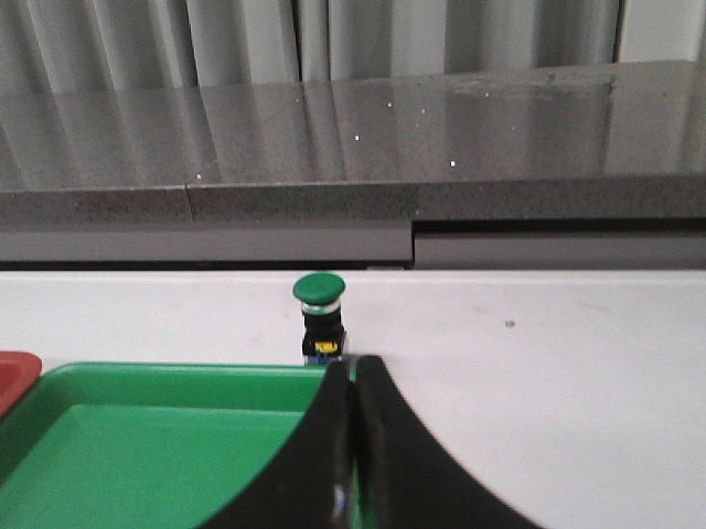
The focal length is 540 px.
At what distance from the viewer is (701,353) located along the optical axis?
416 mm

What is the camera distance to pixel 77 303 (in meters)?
0.549

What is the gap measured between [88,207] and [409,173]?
334 mm

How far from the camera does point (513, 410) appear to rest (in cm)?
37.6

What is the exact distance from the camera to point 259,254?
0.588m

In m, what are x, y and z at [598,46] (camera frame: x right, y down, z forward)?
(0.478, -0.393, 1.052)

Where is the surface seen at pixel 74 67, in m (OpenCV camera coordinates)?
(-0.588, -0.393, 1.172)

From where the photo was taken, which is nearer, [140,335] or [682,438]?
[682,438]

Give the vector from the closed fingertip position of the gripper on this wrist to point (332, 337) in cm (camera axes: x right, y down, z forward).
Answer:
(-1.5, 3.1, 28.3)

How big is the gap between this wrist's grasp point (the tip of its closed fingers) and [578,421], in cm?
29.9

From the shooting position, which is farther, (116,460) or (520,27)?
(520,27)

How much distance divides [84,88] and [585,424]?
121.0 cm

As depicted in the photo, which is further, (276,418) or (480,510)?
(276,418)

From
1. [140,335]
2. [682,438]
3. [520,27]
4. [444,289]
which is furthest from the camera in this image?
[520,27]

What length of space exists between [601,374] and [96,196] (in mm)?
496

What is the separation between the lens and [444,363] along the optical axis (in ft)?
1.399

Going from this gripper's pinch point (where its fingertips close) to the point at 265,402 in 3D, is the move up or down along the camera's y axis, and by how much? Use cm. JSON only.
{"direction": "down", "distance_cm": 7.6}

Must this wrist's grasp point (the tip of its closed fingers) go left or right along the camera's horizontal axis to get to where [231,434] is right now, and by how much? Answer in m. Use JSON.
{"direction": "left", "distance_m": 0.084}

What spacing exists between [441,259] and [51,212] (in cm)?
41.4

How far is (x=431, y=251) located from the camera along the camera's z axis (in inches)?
22.11

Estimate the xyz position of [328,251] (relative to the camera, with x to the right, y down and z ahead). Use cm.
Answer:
(-2.3, 0.0, 57.8)

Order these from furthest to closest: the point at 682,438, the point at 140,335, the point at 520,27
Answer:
1. the point at 520,27
2. the point at 140,335
3. the point at 682,438

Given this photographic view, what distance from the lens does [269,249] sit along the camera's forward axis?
584mm

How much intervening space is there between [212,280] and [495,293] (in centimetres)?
29.0

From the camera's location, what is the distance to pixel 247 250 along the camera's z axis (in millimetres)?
588

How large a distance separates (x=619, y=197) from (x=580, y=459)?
256mm

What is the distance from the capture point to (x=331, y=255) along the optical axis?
579mm
